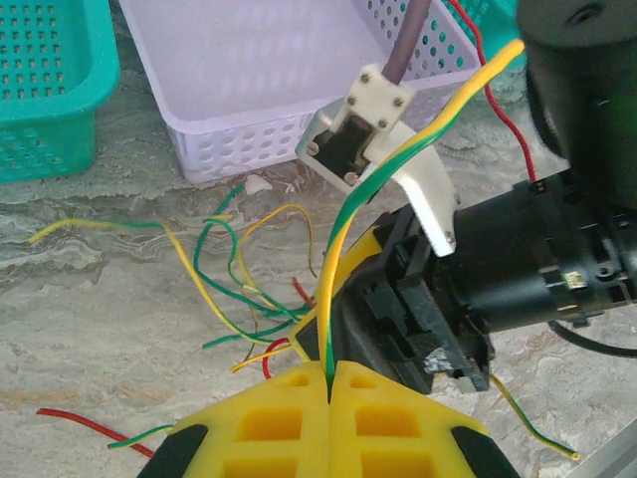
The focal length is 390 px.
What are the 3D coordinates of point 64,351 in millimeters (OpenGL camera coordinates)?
(-158, -68, -236)

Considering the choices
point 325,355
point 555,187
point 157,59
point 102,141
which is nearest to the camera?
point 325,355

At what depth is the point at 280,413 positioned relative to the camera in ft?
0.23

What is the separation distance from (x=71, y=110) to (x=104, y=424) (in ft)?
0.57

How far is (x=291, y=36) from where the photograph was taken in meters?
0.39

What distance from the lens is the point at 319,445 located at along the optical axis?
0.192 feet

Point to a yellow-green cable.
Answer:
(398, 160)

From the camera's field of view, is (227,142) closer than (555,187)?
No

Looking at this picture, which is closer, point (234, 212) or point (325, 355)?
point (325, 355)

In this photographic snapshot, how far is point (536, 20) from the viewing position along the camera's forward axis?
95 mm

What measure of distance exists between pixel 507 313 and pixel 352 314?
0.06 m

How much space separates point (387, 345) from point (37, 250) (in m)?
0.24

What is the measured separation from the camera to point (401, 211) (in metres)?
0.20

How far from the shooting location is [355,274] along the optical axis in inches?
6.53

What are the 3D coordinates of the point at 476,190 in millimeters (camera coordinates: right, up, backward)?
(144, 46, -368)

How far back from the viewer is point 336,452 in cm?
5.7

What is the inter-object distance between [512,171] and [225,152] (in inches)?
11.23

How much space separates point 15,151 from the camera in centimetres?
22.4
